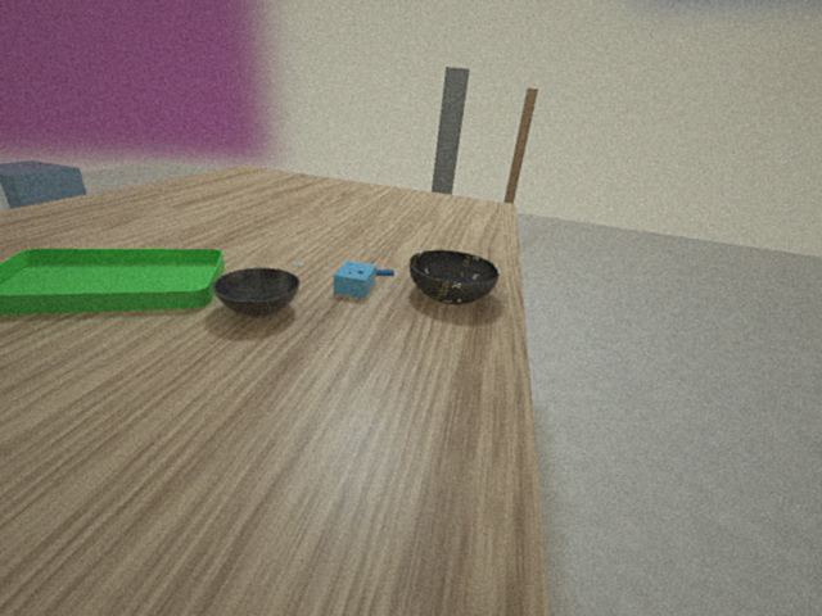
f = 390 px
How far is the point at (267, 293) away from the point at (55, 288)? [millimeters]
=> 278
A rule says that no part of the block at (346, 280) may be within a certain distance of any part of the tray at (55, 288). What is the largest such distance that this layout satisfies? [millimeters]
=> 168
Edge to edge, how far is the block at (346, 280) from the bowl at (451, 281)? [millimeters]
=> 54
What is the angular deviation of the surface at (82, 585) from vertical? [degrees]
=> 90
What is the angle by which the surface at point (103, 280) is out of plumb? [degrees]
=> 90
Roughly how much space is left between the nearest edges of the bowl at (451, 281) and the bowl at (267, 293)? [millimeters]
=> 167
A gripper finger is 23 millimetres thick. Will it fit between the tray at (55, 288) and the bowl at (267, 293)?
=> no
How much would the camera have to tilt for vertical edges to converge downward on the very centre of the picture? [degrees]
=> 62
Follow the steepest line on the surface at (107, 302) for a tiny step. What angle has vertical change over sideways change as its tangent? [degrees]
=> 90
